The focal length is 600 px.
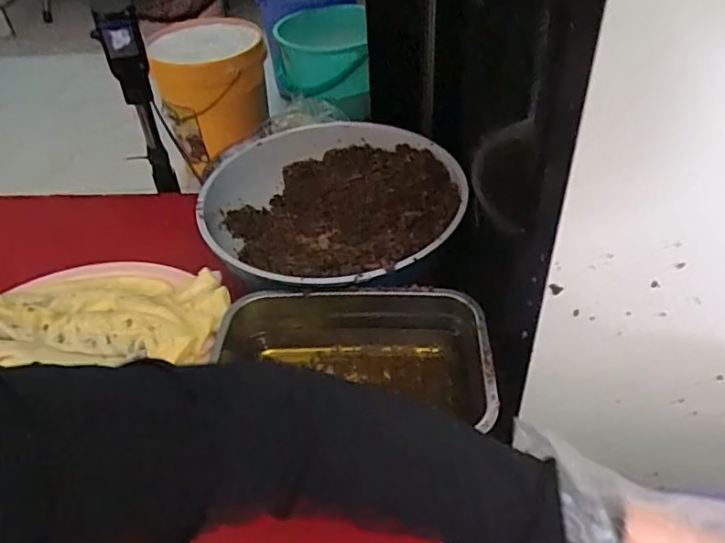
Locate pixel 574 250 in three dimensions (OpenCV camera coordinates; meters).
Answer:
(0.136, -0.013, 0.382)

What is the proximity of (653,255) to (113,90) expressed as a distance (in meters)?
0.795

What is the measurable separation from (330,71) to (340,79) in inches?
1.13

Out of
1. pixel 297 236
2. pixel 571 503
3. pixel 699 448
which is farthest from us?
pixel 297 236

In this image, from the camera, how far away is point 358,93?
1.411m

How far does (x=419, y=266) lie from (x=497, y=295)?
7.2 cm

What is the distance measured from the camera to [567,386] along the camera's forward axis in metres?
0.470

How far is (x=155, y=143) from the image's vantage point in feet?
3.102

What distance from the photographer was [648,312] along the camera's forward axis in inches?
16.47

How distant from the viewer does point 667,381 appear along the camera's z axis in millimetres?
470

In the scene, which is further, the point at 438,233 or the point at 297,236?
the point at 297,236

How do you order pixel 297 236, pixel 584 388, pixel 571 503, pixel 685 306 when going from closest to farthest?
pixel 571 503, pixel 685 306, pixel 584 388, pixel 297 236

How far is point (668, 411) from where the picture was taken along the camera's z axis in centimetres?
49.9

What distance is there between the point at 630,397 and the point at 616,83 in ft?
0.918

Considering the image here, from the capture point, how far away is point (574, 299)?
0.410m

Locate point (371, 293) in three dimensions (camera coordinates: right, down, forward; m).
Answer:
(0.007, 0.019, 0.500)

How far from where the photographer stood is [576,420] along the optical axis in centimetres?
50.1

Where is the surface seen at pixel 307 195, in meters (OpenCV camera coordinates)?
(-0.063, -0.087, 0.681)

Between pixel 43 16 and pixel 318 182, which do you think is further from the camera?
pixel 43 16

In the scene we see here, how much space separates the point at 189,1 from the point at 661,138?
737 mm

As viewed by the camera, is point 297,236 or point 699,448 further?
point 297,236

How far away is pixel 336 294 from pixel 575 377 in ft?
0.659

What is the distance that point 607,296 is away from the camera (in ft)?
1.341
